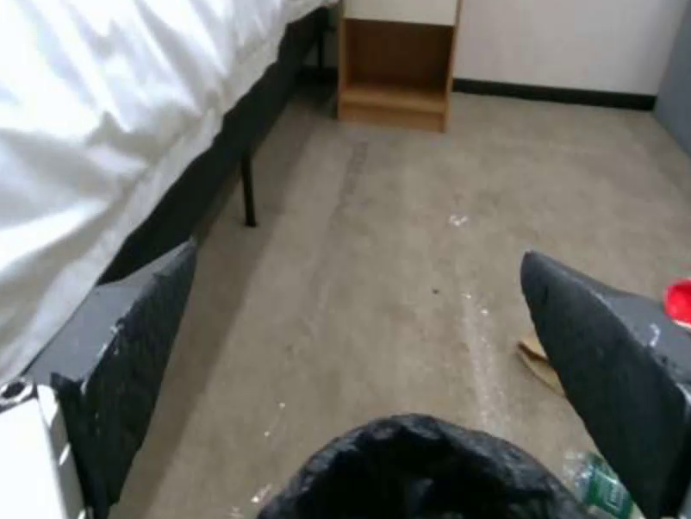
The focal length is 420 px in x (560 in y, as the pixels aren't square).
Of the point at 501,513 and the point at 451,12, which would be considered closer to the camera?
the point at 501,513

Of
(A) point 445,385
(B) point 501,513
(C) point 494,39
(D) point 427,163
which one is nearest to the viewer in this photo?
(B) point 501,513

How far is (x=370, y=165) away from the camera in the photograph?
132.8 cm

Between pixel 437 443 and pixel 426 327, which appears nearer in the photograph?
pixel 437 443

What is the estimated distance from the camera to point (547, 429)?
2.304ft

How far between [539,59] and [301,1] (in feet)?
3.80

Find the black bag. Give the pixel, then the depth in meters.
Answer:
(421, 479), 0.335 meters

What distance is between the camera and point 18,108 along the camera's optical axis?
0.906ft

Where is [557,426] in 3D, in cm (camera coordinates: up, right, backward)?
(-20.7, 34.9, -70.9)

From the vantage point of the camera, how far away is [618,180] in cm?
133.2

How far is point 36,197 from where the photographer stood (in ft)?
0.98

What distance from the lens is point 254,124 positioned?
94.8cm

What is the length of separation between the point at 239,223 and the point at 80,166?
2.413 ft

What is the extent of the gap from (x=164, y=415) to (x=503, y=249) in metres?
0.81

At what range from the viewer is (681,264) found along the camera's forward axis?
3.409ft

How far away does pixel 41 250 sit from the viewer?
311mm

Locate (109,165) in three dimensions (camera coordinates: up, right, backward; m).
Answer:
(0.065, -0.217, -0.376)

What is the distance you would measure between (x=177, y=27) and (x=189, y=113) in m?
0.08
